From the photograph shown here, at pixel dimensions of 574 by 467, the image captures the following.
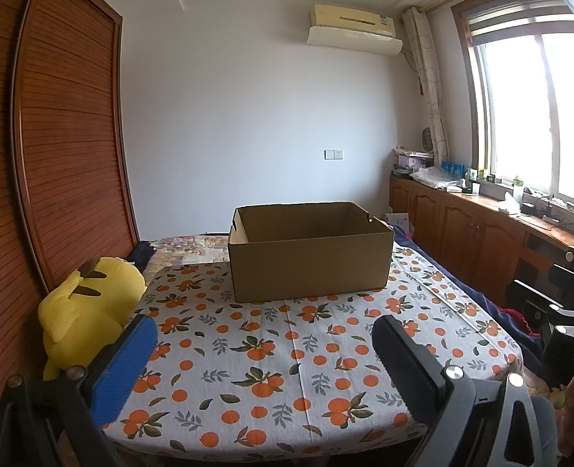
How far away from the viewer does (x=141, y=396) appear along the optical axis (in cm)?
24.6

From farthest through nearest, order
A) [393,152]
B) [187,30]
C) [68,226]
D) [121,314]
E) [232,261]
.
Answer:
[393,152], [187,30], [68,226], [121,314], [232,261]

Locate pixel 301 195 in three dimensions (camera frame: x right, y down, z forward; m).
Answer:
(0.132, -0.337, 2.273)

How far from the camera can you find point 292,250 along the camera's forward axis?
0.429 metres

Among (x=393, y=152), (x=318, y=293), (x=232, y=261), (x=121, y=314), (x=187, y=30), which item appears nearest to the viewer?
(x=232, y=261)

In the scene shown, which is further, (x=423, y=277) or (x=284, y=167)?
(x=284, y=167)

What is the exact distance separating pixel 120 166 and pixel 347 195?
188.2cm

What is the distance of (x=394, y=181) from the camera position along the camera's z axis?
2245mm

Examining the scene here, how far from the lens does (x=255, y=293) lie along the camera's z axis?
17.88 inches

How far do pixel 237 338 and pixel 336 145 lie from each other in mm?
2092

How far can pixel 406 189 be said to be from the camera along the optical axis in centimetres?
206.6

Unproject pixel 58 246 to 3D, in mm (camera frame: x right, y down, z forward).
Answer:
(-711, 32, 572)

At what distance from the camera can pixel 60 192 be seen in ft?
1.953

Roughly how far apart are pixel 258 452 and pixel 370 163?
2.382 meters

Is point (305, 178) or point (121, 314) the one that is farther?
point (305, 178)

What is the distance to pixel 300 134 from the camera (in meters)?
2.091

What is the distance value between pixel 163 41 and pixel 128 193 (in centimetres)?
157.3

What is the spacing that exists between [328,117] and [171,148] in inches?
53.87

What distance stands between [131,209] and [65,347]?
3.006 feet

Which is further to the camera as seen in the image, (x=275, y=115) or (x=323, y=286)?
(x=275, y=115)

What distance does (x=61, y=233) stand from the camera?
0.596 metres

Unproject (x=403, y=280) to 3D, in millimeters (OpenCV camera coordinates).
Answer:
(256, 99, 517)

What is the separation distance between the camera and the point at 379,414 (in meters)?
0.233
